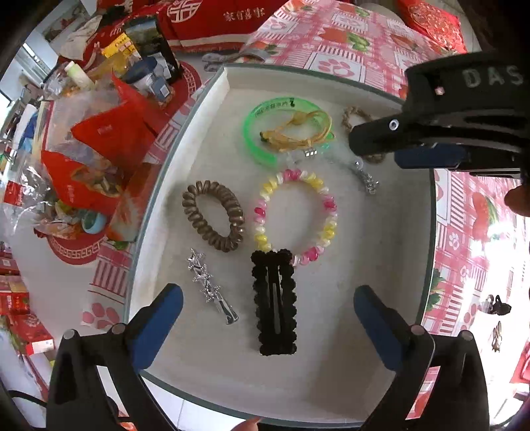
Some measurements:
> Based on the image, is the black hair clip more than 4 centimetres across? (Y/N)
N
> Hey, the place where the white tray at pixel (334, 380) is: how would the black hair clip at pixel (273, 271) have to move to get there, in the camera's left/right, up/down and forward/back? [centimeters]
right by 5.1, down by 9.7, back by 0.8
